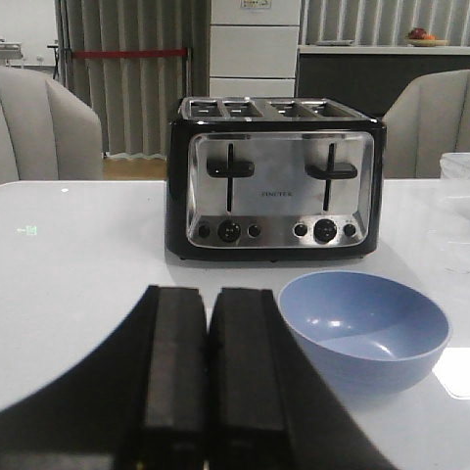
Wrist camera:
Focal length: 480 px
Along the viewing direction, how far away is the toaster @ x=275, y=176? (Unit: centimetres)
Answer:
approximately 55.4 centimetres
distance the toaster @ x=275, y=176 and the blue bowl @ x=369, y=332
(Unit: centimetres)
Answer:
approximately 20.2 centimetres
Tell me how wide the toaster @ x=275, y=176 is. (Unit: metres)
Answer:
approximately 0.249 metres
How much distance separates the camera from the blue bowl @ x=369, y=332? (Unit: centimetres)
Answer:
approximately 43.9 centimetres
